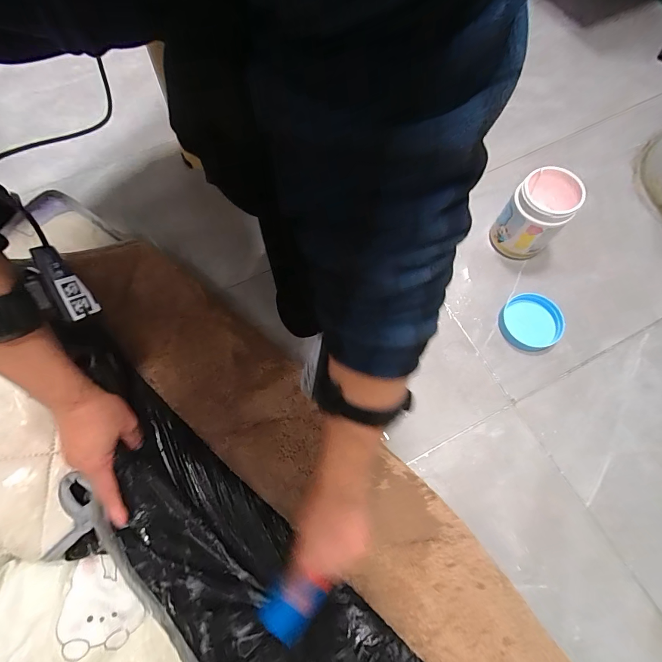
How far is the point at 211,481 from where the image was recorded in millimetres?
425

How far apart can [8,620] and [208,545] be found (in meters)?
0.230

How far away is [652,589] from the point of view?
1.432ft

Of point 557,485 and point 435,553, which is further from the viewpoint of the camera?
point 557,485

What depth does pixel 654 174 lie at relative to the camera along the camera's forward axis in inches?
23.39

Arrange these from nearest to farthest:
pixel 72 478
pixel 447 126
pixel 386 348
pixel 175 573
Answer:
1. pixel 447 126
2. pixel 386 348
3. pixel 175 573
4. pixel 72 478

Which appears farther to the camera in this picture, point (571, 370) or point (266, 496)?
point (571, 370)

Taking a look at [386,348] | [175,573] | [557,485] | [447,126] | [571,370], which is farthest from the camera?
[571,370]

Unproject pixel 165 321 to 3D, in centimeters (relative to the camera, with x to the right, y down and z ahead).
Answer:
(-23.8, -1.4, 48.9)

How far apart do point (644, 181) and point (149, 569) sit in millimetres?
950

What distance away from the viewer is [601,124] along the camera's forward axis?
0.770m

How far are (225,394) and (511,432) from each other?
1.407 ft

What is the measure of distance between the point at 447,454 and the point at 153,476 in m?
0.404

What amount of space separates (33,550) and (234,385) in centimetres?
27.9

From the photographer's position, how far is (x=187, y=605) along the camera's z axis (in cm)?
35.8

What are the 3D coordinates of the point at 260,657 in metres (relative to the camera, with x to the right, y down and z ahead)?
(-0.074, 0.345, 0.358)

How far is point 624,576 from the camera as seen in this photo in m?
0.447

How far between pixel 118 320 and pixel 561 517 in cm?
67.5

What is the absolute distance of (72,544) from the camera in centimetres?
39.9

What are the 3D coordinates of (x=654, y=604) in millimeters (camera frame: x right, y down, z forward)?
(413, 348, 433)

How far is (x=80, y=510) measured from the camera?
397 mm

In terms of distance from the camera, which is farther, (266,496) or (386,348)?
(266,496)

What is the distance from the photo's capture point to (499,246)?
60.6 cm
